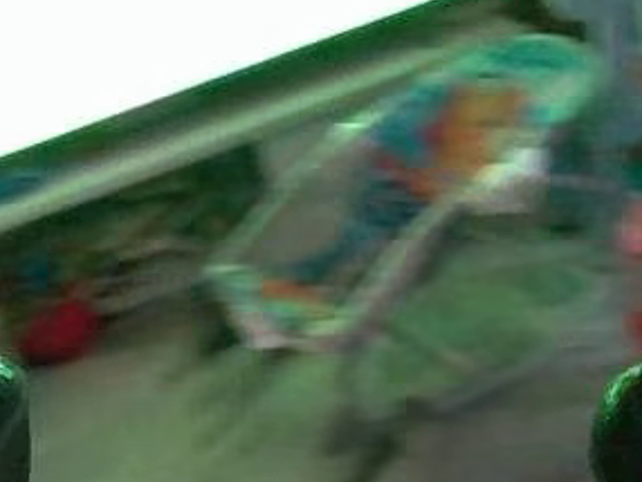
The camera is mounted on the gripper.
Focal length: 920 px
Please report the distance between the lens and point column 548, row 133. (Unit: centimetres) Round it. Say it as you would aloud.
One hundred twenty-eight centimetres
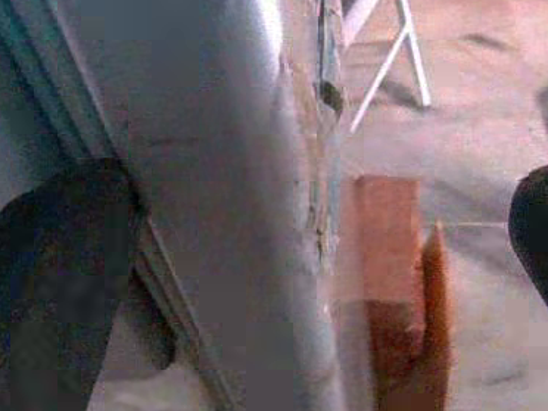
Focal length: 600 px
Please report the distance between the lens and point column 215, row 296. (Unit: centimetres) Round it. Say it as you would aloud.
Twelve centimetres
